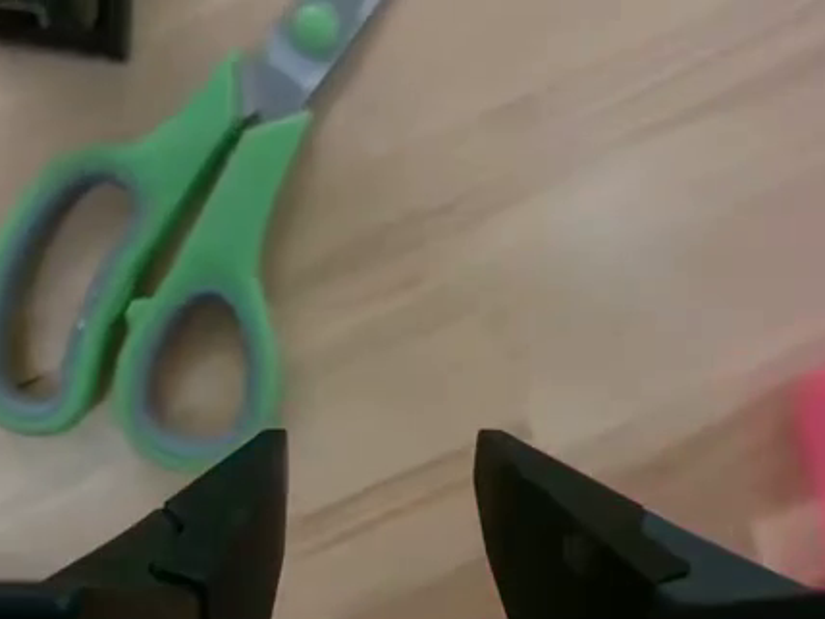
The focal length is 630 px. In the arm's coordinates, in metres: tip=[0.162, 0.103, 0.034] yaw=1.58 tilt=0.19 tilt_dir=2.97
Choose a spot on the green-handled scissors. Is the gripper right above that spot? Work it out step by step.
Green-handled scissors: at (239, 126)
Where the gripper would land: (365, 384)
Offset right in the image: about -0.031 m
Offset up in the image: about 0.066 m
Image right, in the arm's axes = (cos(yaw), sin(yaw)) = (cos(1.58), sin(1.58)) = (-0.009, 1.000)
Image up, in the arm's axes = (-sin(yaw), cos(yaw)) = (-1.000, -0.009)
Move = offset right * image right + offset up * image up = -0.031 * (-0.009, 1.000) + 0.066 * (-1.000, -0.009) = (-0.066, -0.032) m
Target = tip + move = (0.162, 0.103) + (-0.066, -0.032) = (0.096, 0.071) m
Distance to move = sqrt((-0.066)^2 + (-0.032)^2) = 0.073 m
Lined up (within 0.02 m)? 0.073 >= 0.02, so no
